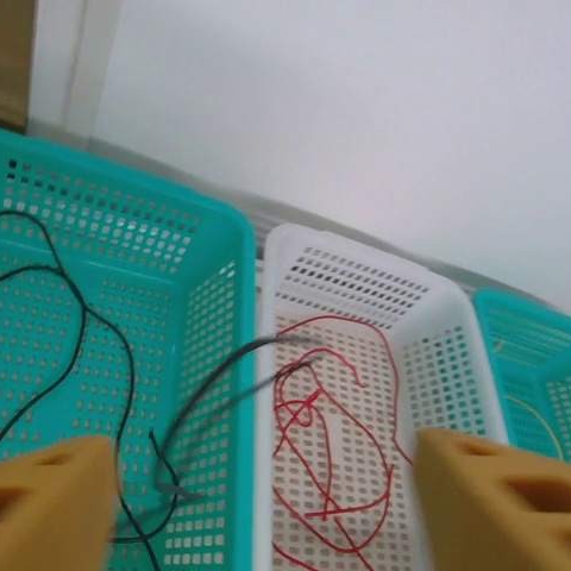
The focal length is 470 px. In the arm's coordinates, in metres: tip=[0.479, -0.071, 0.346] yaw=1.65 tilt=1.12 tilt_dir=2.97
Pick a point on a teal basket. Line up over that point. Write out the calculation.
Teal basket: pixel (158, 256)
Spot straight below the gripper: (54, 553)
Offset right in the image ≈ 0.035 m
Offset up in the image ≈ 0.258 m
Image right, in the arm's axes = (cos(yaw), sin(yaw)) = (cos(1.65), sin(1.65)) = (-0.079, 0.997)
Image up, in the arm's axes = (-sin(yaw), cos(yaw)) = (-0.997, -0.079)
Move = offset right × image right + offset up × image up = 0.035 × (-0.079, 0.997) + 0.258 × (-0.997, -0.079) = (-0.260, 0.015) m
Goal = tip + move = (0.479, -0.071) + (-0.260, 0.015) = (0.219, -0.056) m
Distance to move = √((-0.260)² + 0.015²) = 0.260 m
Lined up to begin with (within 0.02 m)? 0.260 ≥ 0.02, so no
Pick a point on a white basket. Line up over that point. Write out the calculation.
White basket: pixel (317, 273)
Spot straight below the gripper: (54, 553)
Offset right in the image ≈ 0.198 m
Offset up in the image ≈ 0.268 m
Image right, in the arm's axes = (cos(yaw), sin(yaw)) = (cos(1.65), sin(1.65)) = (-0.079, 0.997)
Image up, in the arm's axes = (-sin(yaw), cos(yaw)) = (-0.997, -0.079)
Move = offset right × image right + offset up × image up = 0.198 × (-0.079, 0.997) + 0.268 × (-0.997, -0.079) = (-0.283, 0.176) m
Goal = tip + move = (0.479, -0.071) + (-0.283, 0.176) = (0.196, 0.105) m
Distance to move = √((-0.283)² + 0.176²) = 0.333 m
Lined up to begin with (within 0.02 m)? 0.333 ≥ 0.02, so no
